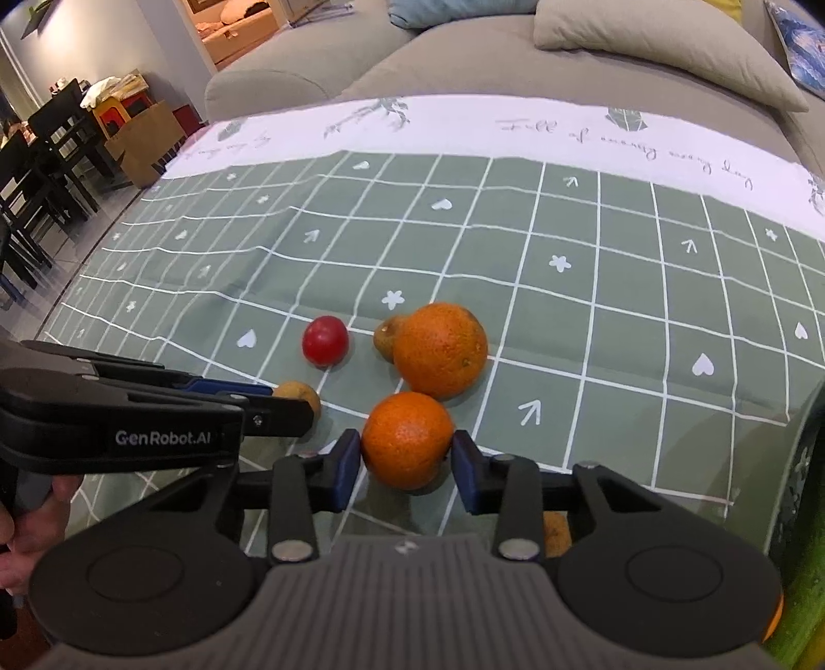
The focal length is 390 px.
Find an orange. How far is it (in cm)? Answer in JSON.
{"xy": [408, 431], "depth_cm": 13.6}
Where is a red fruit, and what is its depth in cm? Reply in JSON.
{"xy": [325, 342], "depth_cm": 21.2}
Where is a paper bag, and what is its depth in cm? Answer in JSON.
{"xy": [153, 138], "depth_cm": 128.6}
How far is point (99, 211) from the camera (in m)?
1.770
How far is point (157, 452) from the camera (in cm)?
8.8
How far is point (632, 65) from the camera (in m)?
0.360
